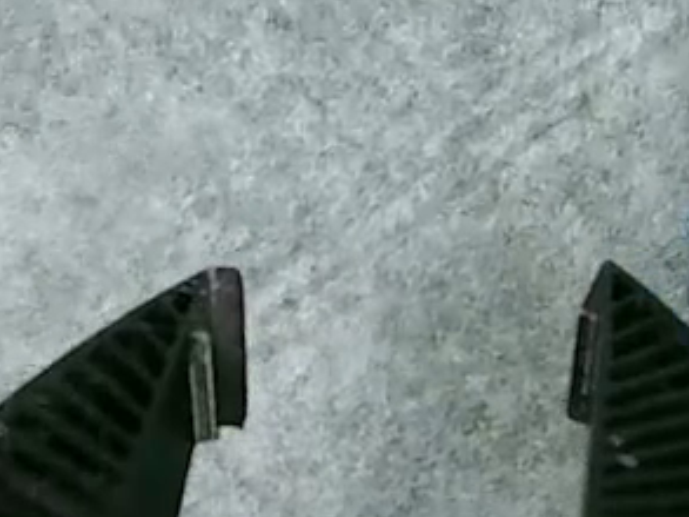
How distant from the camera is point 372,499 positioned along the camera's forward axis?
204 mm

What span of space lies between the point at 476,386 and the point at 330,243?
37 millimetres

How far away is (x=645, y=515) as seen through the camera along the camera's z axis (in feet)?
0.303

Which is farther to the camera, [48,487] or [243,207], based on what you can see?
[243,207]

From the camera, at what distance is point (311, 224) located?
189mm

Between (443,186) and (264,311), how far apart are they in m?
0.039

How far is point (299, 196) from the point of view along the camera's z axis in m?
0.188

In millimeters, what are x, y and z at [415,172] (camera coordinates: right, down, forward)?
(12, -15, 187)

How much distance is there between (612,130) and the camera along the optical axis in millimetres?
185

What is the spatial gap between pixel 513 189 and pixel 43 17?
87 millimetres

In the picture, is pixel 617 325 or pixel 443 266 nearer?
pixel 617 325

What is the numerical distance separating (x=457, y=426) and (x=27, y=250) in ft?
0.275

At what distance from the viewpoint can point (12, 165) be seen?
0.607 ft

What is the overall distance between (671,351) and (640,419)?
0.043 ft

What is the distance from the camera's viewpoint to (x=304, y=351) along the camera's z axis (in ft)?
0.643

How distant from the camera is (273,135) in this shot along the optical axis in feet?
0.605

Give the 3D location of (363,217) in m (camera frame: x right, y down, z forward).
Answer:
(0.003, -0.007, 0.189)

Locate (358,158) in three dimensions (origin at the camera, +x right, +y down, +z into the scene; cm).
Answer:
(0.3, -1.7, 18.6)

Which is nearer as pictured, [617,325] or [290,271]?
[617,325]

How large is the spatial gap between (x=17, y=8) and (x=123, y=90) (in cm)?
2.3

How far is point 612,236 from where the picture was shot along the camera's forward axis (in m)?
0.191
